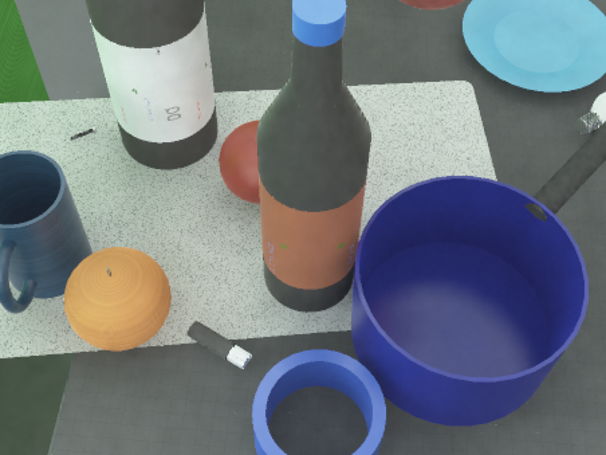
**For this image, is the camera closer to the mug seen at column 34, row 242 or not, when compared with the plate seen at column 539, row 35?**
yep

**How far into the scene is the plug seen at column 219, row 344, counting from the camera? No need to be exact. Tell me briefly.**
Approximately 68 centimeters.

**how far is it the plate seen at column 539, row 35 to the mug seen at column 34, row 242
No need to be exact. Tell me briefly.**
They're about 54 centimeters apart.

**What's the depth of pixel column 401, row 326 in this frame? No need to be exact. Tell me briefly.**
Around 70 centimeters.

**What depth does the camera see pixel column 106, row 74 at? No need to be exact. Tell me briefly.**
Somewhere near 70 centimeters.

**Find the real distance, not the image one, between the plug seen at column 219, row 344 and pixel column 114, row 294. No need to be exact. Tell me briefly.**
9 centimeters

**How much distance separates the camera from pixel column 137, row 411? No need to be exact. Tell me briefly.**
Roughly 66 centimeters from the viewpoint.

**How far is pixel column 310, row 228 from pixel column 330, row 273? No need to be exact. Tell me briefly.**
Approximately 7 centimeters.

